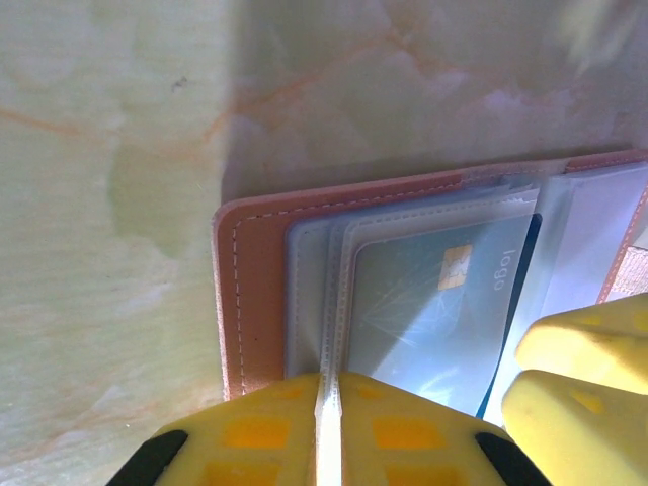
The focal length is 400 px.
The in-plane displacement between the gripper axis and the blue credit card at (430,291) amounts to 0.024 metres right and 0.016 metres up.
The forward distance from the fingertips along the gripper's axis to the blue credit card at (430,291) is 0.009 metres.
